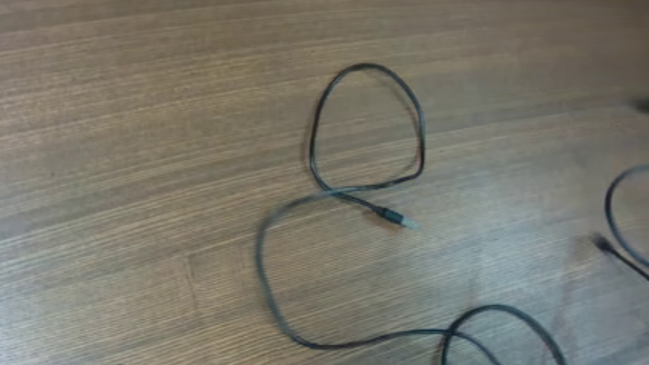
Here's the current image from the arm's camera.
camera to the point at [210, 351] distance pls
32.8 cm.
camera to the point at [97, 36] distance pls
35.7 cm.
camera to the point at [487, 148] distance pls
45.2 cm.
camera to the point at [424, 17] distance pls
46.6 cm.
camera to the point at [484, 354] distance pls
39.9 cm.
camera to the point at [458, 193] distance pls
43.0 cm.
